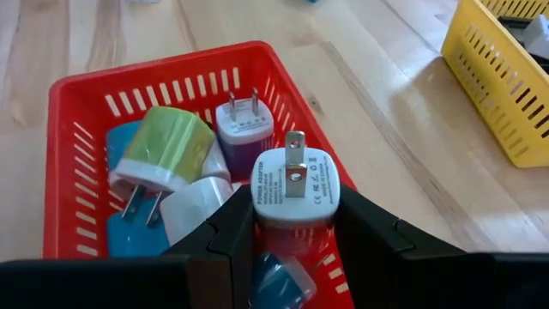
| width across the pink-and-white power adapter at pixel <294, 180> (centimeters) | 3 |
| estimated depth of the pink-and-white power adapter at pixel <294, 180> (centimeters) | 9 |
